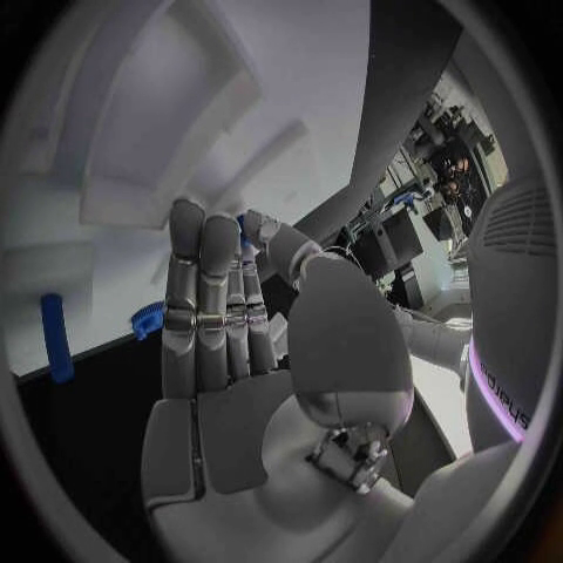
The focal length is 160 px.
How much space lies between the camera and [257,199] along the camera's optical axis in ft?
0.41

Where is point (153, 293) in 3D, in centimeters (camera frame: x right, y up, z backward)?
(-14.7, -1.2, -15.4)

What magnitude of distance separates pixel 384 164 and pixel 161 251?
1.078ft

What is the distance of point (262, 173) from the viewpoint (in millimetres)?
100

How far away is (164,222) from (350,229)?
1154 millimetres

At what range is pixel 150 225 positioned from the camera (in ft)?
0.25

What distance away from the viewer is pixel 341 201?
28.2 centimetres

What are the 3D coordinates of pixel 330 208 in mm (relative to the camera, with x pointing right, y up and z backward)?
(102, 112, -281)

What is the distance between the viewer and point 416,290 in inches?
90.48

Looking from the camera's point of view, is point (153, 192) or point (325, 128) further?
point (325, 128)

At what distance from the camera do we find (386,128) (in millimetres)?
118

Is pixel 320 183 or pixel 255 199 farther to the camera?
pixel 320 183

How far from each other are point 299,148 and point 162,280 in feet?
0.55

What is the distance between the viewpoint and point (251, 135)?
69 millimetres

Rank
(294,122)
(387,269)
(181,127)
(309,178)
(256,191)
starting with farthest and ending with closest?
(387,269) → (309,178) → (256,191) → (294,122) → (181,127)

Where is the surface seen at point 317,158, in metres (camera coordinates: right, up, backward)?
(0.034, 0.084, -0.118)

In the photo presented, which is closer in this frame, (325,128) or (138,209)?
(138,209)

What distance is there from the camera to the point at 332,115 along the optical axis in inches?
3.14

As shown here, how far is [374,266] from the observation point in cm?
108.0

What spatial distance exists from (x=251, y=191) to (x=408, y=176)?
10.218 feet

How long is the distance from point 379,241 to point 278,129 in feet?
3.73

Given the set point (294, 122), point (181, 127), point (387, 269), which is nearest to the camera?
point (181, 127)

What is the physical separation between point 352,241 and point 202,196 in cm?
114.0
